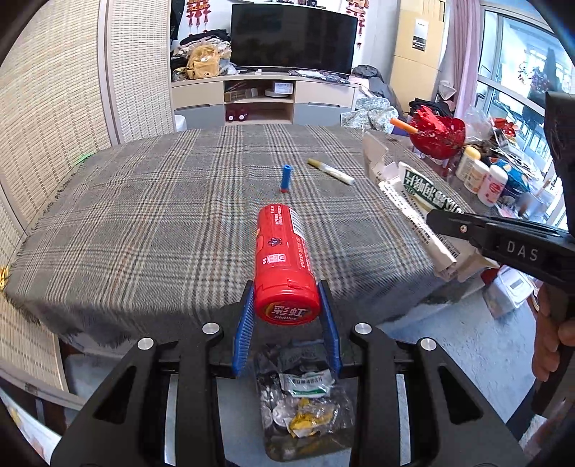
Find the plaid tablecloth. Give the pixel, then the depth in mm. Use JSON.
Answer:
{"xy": [161, 215], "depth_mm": 285}

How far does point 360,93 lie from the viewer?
1.532 meters

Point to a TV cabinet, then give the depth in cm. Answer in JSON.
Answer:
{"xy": [259, 96], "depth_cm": 145.8}

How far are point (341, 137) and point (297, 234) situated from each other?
50.8 cm

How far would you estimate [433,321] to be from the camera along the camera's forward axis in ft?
1.904

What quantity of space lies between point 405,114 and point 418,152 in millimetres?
1379

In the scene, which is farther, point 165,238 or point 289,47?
point 289,47

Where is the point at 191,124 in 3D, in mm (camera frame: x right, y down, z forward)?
(-709, -789, 1385)

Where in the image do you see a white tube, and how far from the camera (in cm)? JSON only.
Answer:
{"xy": [331, 171], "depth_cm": 38.7}

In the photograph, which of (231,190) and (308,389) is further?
(308,389)

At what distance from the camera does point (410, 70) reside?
133.7 centimetres

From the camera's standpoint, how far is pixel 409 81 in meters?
1.406

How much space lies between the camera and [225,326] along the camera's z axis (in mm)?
78

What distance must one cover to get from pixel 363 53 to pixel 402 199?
2285mm

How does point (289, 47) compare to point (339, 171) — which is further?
point (289, 47)

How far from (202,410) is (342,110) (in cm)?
181.8

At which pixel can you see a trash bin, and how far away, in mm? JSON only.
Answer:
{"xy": [306, 406], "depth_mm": 369}

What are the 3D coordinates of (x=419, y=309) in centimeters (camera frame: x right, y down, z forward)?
(39.3, 23.3, 54.8)

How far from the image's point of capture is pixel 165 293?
0.201 m

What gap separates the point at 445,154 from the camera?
1.721 feet

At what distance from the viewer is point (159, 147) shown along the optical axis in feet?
1.507

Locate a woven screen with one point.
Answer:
[54,107]

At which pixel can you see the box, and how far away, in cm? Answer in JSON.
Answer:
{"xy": [413, 200], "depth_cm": 16.3}
